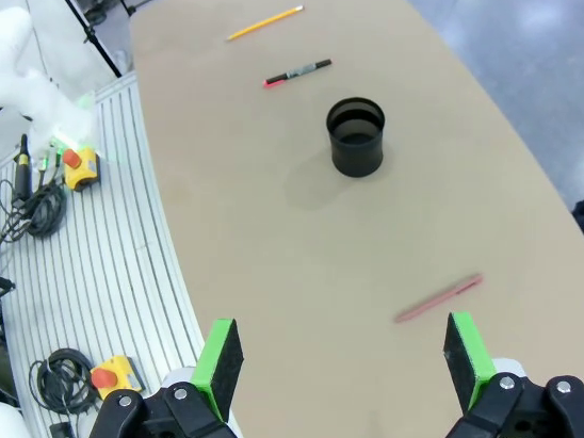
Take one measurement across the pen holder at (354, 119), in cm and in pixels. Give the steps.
True size ≈ 11.9 cm
Edge pixels: (355, 98), (355, 176)
Apparent size = 176 - 98 = 78 px
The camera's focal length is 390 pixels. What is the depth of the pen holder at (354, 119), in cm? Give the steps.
Distance = focal length · true size / apparent size = 390 · 11.9 / 78 = 59.5 cm
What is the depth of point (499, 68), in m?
1.81
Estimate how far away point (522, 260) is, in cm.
53.5
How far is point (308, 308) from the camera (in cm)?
53.9
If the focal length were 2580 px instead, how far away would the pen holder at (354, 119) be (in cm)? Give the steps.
Distance = focal length · true size / apparent size = 2580 · 11.9 / 78 = 393.6 cm
